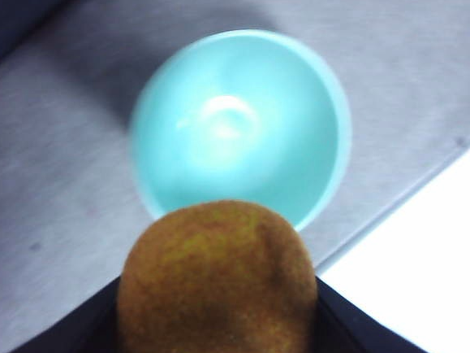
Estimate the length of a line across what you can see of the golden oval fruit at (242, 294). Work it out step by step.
True span: about 5.0 cm
Opposite edges: (118, 294), (316, 294)
Span in pixels = 316 - 118 = 198 px
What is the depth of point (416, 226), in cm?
29.6
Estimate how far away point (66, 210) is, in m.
0.253
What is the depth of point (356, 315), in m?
0.090
